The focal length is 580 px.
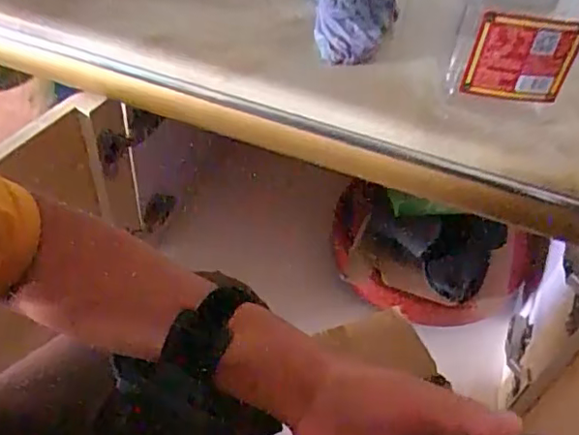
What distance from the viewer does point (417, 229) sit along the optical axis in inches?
29.64

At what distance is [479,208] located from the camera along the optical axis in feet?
1.870

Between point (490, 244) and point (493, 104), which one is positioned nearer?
point (493, 104)

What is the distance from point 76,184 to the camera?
0.734 metres

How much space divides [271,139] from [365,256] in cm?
27.0

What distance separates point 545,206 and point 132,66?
1.362 feet

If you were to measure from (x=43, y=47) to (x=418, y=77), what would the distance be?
0.390m

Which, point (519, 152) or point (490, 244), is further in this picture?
point (490, 244)

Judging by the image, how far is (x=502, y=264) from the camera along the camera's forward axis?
848 millimetres

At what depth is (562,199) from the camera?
0.524 metres

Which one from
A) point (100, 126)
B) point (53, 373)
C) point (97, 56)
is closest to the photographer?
point (53, 373)

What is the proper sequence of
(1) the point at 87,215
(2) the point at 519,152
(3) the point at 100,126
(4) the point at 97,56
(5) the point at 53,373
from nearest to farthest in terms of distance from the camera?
(5) the point at 53,373, (2) the point at 519,152, (4) the point at 97,56, (3) the point at 100,126, (1) the point at 87,215

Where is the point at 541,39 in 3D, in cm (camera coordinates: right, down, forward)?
(20.7, -14.4, 50.7)

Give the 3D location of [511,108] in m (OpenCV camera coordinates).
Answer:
(0.203, -0.098, 0.558)

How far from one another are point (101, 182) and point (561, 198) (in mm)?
508

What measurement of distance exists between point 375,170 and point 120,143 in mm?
320

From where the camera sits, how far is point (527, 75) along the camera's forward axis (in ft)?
1.697

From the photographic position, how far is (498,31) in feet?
1.625

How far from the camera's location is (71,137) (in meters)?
0.681

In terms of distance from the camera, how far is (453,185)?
0.552 metres

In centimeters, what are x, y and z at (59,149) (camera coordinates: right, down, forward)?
(-27.8, -8.0, 70.7)

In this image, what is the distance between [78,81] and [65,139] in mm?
82

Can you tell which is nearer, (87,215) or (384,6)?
(384,6)
